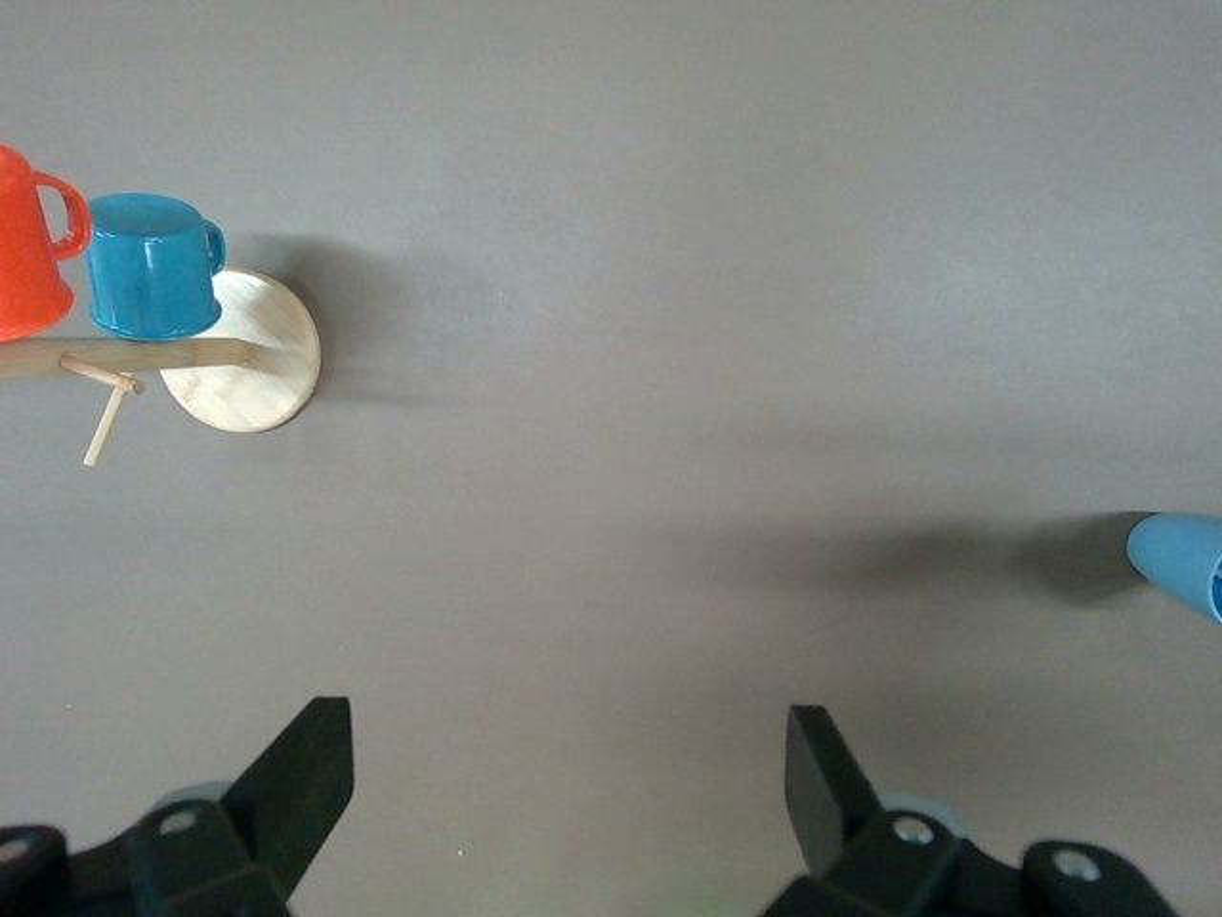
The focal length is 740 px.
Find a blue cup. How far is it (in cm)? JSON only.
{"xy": [155, 256], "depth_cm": 43.8}
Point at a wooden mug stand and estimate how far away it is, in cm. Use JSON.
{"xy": [243, 377], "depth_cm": 59.4}
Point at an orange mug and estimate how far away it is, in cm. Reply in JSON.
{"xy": [35, 297], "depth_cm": 33.8}
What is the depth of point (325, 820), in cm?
13.9
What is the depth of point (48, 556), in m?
0.636
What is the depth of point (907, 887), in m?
0.095
